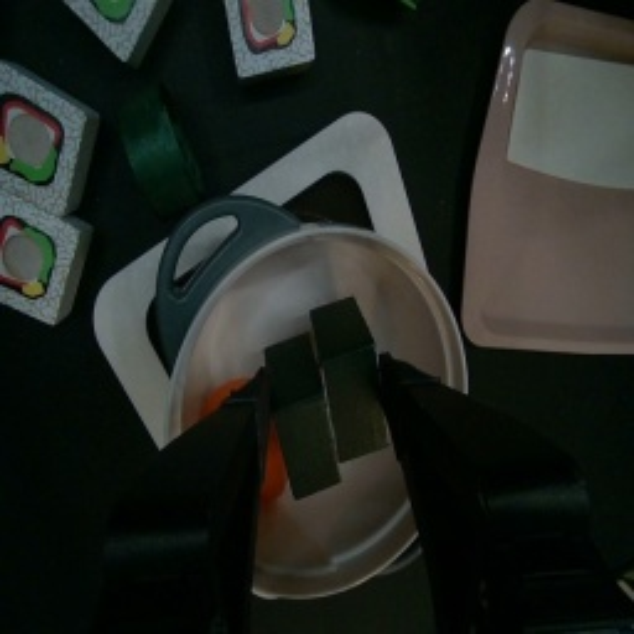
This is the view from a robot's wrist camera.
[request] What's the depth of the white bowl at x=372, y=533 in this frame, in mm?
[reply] 179 millimetres.
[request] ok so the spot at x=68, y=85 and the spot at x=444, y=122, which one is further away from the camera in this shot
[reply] The spot at x=444, y=122.
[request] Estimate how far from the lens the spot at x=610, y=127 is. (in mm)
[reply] 244 millimetres.
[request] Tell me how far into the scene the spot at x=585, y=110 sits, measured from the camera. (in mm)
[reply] 238 millimetres.
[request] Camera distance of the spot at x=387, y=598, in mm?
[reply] 295 millimetres.
